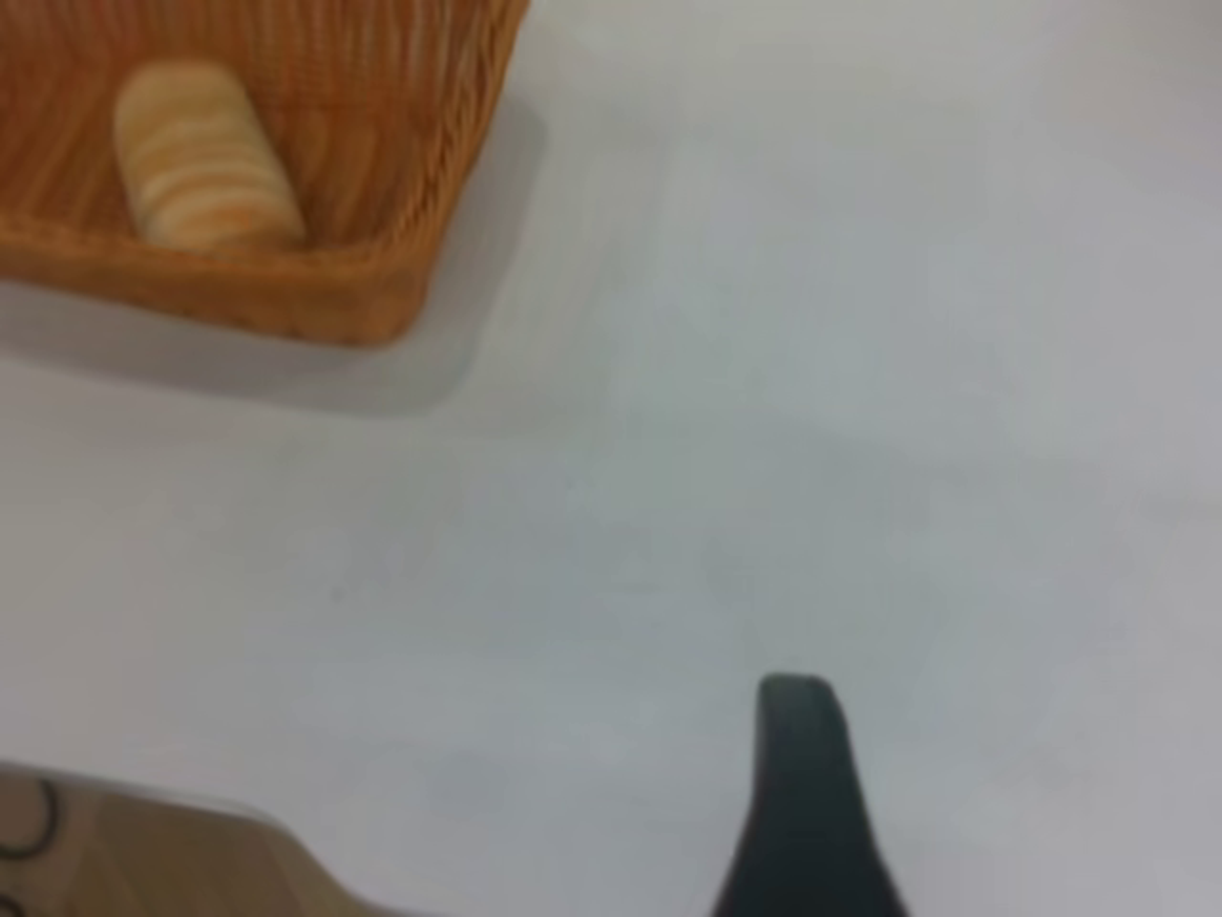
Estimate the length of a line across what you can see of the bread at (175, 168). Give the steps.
Physical span ≈ 6.6 cm
Opposite edges: (124, 183), (269, 143)
Span in pixels = √((269 − 124)² + (183 − 143)²) = 150 px
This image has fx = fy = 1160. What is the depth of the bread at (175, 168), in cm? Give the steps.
Depth = focal length × physical span / span in pixels = 1160 × 6.6 / 150 = 51.0 cm
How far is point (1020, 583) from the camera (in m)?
0.478
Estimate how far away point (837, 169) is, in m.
0.594
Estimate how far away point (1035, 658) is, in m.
0.462
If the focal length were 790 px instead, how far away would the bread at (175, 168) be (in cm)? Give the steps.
Depth = focal length × physical span / span in pixels = 790 × 6.6 / 150 = 34.8 cm
